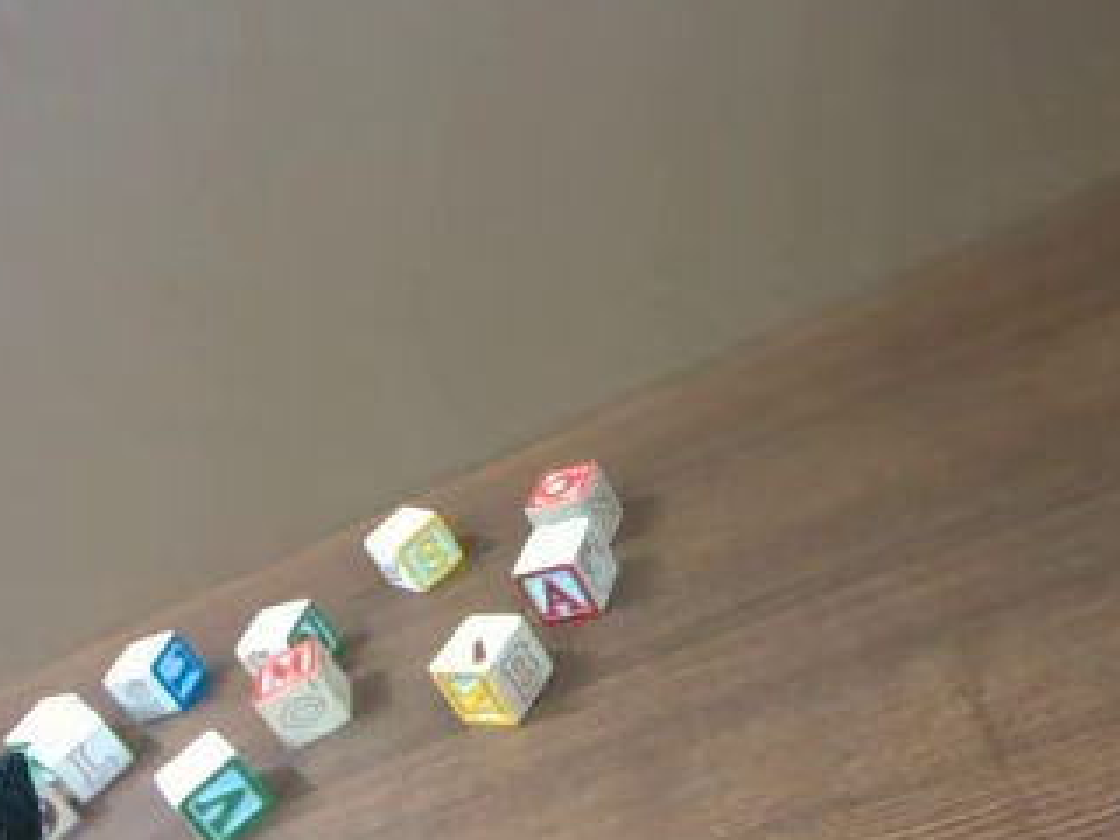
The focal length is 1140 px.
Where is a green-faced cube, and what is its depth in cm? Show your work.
Position in the image: (215, 789)
Endpoints: (182, 754), (247, 828)
Apparent size = sqrt((247 - 182)^2 + (828 - 754)^2) = 98 px
Actual size ≈ 3.9 cm
Depth = focal length * actual size / apparent size = 1140 * 3.9 / 98 = 45.4 cm
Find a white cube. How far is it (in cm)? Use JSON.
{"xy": [64, 736], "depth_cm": 53.1}
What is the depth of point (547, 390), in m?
0.637
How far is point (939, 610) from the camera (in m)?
0.376
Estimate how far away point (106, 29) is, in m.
0.548
